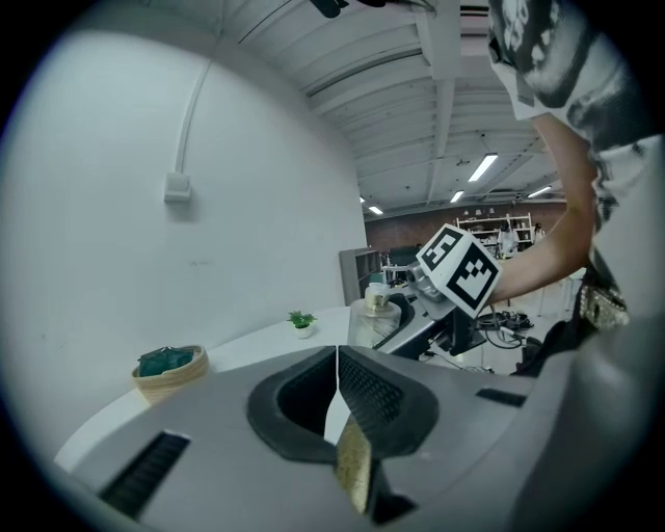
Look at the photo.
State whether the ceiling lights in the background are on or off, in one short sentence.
The ceiling lights are on.
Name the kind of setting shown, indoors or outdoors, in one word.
Indoors
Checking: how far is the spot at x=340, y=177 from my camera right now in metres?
1.54
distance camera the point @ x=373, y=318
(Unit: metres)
0.18
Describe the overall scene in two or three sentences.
A wide-angle view looks past dark gripper fingers at a white table holding a woven basket and a small green potted plant. On the right, a person in a black-and-white patterned top reaches out an arm beside a white cube with black square markers. A white wall rises on the left, and a large room with ceiling lights and shelves stretches into the background.
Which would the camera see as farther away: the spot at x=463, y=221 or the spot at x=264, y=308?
spot at x=463, y=221
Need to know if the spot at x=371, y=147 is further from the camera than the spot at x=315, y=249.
yes
